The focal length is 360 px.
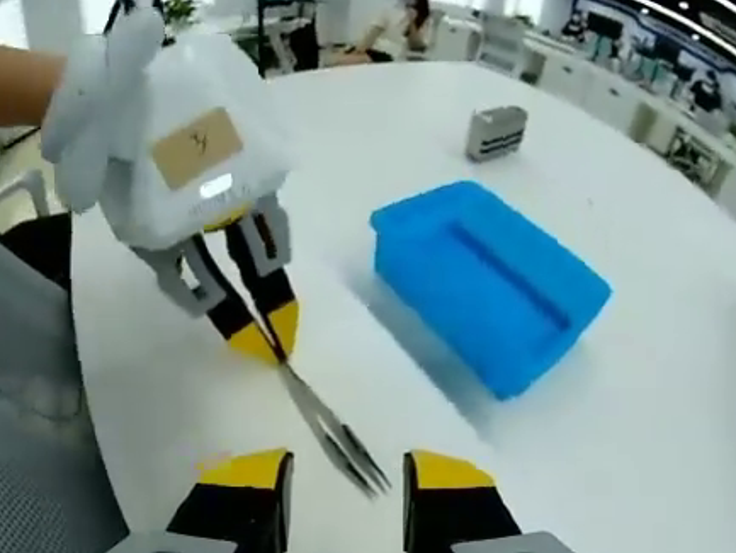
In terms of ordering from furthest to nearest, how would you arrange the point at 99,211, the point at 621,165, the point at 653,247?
the point at 621,165, the point at 653,247, the point at 99,211

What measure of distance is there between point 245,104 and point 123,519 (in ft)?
0.860

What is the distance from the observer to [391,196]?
1.243ft

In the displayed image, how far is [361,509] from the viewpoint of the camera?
0.170 meters

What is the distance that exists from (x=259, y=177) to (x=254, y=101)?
0.091 feet

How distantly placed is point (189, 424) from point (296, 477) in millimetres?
76

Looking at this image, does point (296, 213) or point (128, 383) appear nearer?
point (128, 383)

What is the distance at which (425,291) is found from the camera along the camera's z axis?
9.78 inches

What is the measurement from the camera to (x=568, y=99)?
2.111 meters

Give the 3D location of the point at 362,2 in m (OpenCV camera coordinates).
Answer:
(0.001, -3.252, 3.377)

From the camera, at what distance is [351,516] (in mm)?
167

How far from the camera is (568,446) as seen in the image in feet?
0.652

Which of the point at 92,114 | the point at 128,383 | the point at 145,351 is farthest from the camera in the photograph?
the point at 145,351

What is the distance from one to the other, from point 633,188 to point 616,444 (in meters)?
0.497

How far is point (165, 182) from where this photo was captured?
0.092m

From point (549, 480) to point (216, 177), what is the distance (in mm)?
244

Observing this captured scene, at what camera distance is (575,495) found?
0.174 metres

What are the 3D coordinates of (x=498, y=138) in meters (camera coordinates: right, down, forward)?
(0.183, -0.190, 0.450)

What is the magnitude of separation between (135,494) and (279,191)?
316 mm

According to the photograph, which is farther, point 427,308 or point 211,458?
point 427,308

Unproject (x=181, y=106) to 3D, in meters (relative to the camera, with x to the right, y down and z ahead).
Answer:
(-0.055, -0.051, 0.088)

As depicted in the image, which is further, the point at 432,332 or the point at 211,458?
the point at 432,332

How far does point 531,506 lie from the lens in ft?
0.562
